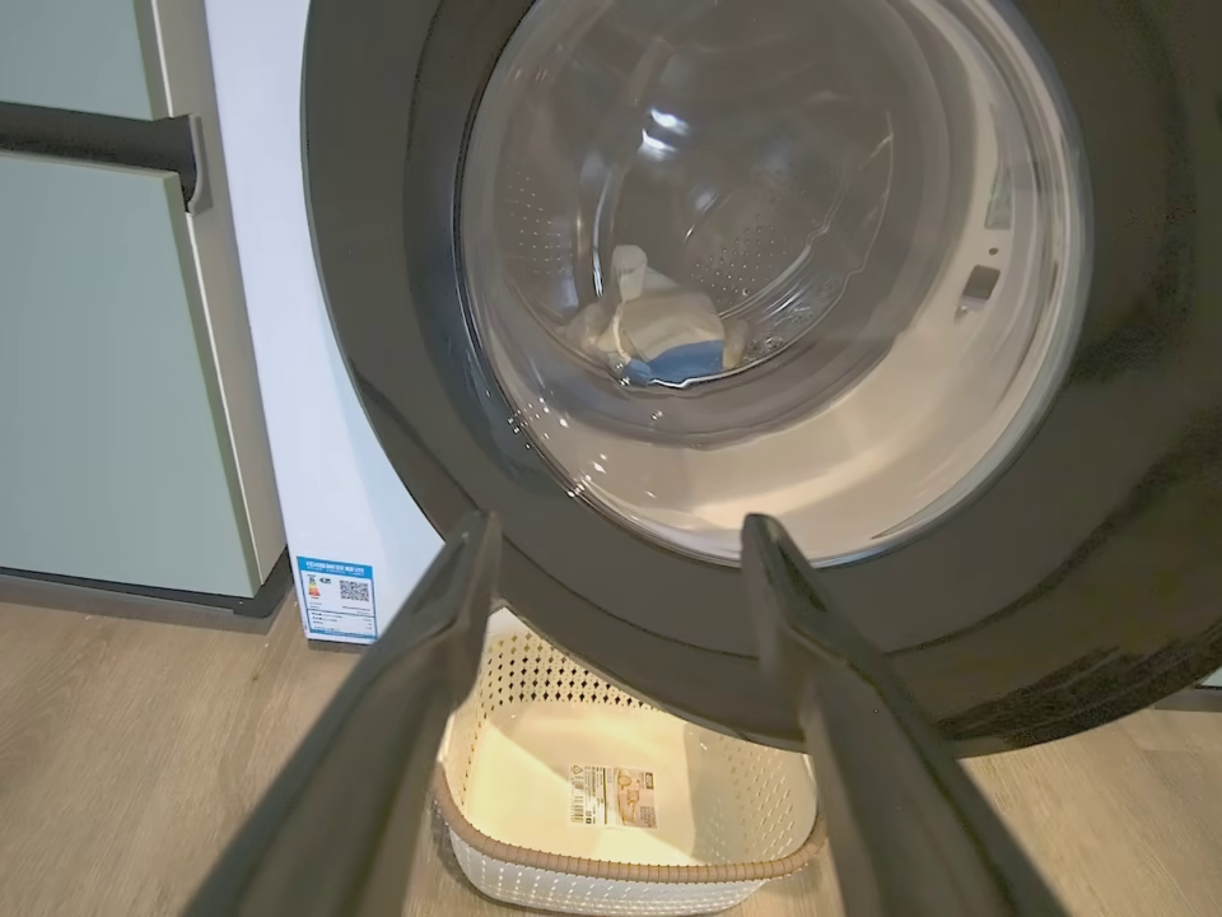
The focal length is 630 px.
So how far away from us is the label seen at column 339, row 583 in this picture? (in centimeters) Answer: 57.5 cm.
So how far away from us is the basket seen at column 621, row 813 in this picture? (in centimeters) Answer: 54.9 cm.
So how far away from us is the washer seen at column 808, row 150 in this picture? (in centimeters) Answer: 37.5 cm.
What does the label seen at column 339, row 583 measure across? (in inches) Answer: 2.7 in.
